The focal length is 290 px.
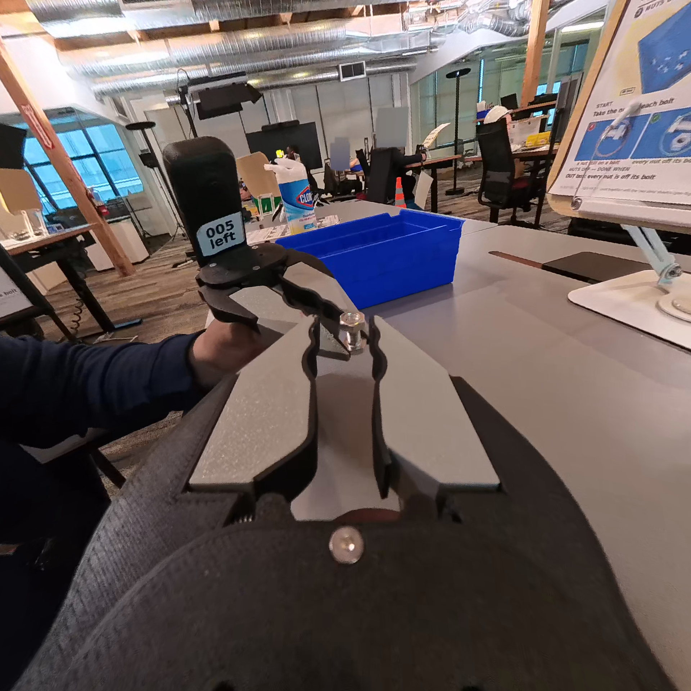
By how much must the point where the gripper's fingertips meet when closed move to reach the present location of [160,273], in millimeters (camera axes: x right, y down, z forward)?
(-2742, -1051, 4149)

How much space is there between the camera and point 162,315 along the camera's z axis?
9.300 ft

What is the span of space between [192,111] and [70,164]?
3.91m

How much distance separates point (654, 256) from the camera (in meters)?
0.36

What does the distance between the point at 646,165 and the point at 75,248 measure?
114.18 inches

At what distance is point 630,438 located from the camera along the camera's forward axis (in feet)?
0.72

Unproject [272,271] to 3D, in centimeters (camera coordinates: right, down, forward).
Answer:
(-5.9, -6.0, 23.5)

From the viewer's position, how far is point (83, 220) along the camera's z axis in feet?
14.40

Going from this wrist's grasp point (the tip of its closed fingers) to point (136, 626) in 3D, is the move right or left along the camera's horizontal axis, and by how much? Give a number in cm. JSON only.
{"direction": "left", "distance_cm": 2.9}

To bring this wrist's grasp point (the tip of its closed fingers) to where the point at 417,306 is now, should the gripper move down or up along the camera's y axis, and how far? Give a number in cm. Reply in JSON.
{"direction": "up", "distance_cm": 4.7}

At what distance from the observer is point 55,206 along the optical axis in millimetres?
4649

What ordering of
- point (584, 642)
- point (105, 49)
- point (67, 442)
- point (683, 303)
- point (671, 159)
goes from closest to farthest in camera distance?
point (584, 642) < point (671, 159) < point (683, 303) < point (67, 442) < point (105, 49)

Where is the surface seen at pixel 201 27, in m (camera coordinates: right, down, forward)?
(-2.066, -4.563, 4.155)

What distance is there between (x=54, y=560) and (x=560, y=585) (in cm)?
37.6

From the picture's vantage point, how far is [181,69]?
4516 millimetres

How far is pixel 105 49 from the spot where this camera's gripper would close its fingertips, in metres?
6.62

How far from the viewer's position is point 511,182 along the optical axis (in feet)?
7.84

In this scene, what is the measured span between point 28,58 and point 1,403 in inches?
247.46

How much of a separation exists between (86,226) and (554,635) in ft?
10.02

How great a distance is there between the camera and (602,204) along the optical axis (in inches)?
11.70

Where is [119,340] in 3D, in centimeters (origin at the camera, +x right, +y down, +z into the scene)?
(-195.4, -4.5, 250.9)

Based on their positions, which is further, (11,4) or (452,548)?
(11,4)

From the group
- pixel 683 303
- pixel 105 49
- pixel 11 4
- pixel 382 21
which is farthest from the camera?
pixel 382 21

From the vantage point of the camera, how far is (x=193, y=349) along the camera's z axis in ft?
1.02

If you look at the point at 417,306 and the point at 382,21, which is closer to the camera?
the point at 417,306

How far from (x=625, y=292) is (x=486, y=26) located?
7.39m

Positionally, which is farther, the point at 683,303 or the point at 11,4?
the point at 11,4
